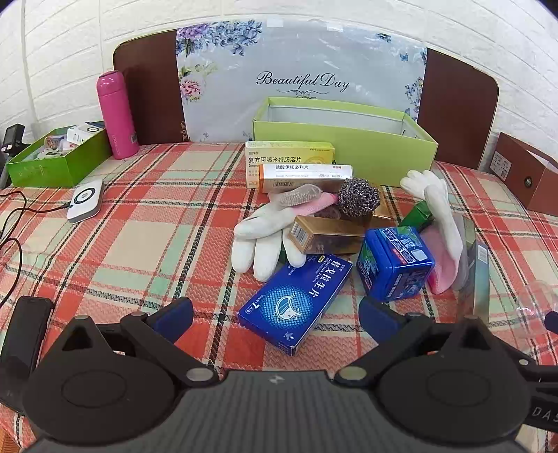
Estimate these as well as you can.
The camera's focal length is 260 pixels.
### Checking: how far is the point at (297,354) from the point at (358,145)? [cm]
28.9

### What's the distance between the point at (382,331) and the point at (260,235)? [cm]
17.0

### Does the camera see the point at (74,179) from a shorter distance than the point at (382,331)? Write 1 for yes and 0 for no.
0

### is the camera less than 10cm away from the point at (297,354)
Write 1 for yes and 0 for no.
0

